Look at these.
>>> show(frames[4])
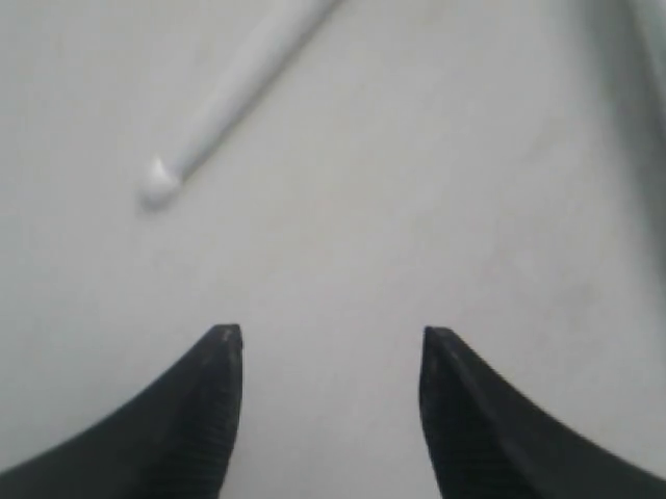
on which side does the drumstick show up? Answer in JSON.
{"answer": "left"}
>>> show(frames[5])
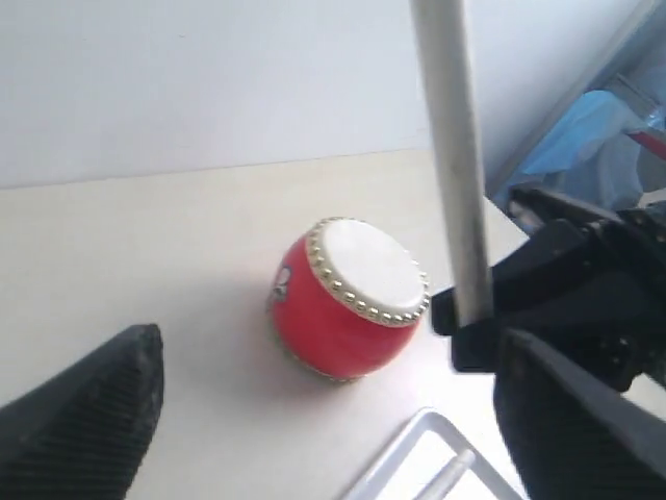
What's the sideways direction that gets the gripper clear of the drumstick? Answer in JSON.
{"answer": "left"}
